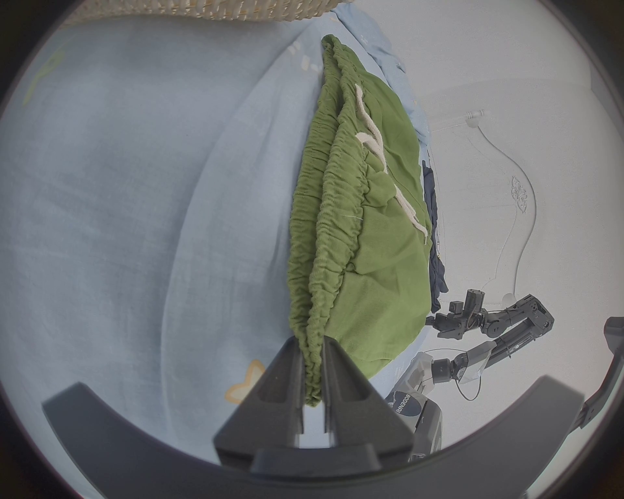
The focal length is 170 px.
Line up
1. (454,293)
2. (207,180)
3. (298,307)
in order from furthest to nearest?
(454,293) > (298,307) > (207,180)

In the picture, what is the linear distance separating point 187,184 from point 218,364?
0.076 m

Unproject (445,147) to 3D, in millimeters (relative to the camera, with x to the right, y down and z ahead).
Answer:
(932, -714, 873)

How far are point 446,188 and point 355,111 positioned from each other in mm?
1140

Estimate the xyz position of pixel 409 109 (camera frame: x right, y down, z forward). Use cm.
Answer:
(40.9, -58.9, 51.4)

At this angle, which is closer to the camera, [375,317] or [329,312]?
[329,312]

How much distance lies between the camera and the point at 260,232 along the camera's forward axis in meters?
0.080

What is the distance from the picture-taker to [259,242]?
0.079 metres

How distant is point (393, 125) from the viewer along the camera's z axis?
0.168 m

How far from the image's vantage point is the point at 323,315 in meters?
0.083

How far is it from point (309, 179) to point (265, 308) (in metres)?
0.075

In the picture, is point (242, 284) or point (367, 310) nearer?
point (242, 284)

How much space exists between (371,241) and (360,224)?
0.52 inches

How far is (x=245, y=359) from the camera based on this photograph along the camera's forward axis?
69 mm

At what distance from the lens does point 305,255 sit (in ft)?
0.288

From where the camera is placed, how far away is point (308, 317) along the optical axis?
8.3cm

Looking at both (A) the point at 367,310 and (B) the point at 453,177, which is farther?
(B) the point at 453,177

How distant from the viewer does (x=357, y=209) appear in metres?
0.101

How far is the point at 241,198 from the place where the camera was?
0.238 ft

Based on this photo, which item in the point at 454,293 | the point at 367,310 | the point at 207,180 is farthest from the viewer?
the point at 454,293

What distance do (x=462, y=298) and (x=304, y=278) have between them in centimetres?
106.3

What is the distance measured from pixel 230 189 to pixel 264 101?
6.4cm

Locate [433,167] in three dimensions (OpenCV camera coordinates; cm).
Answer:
(83.2, -56.9, 93.2)
